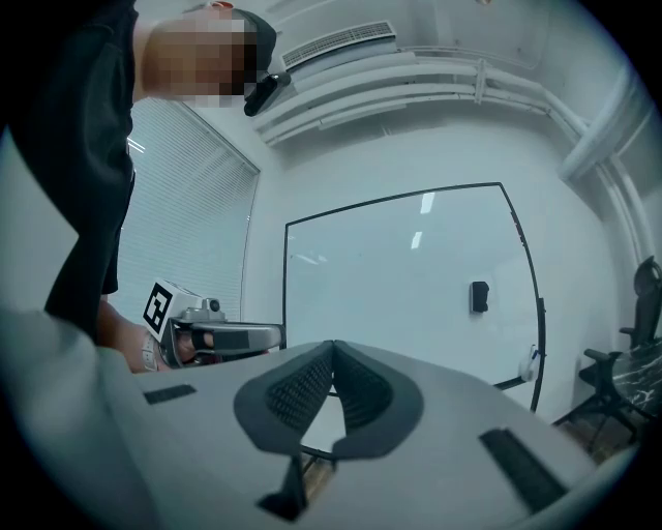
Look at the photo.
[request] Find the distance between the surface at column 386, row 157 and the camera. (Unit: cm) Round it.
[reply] 113
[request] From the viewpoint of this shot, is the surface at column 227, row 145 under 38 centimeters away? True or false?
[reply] false
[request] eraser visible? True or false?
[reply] true
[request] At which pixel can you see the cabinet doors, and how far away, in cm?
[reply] no cabinet doors in view
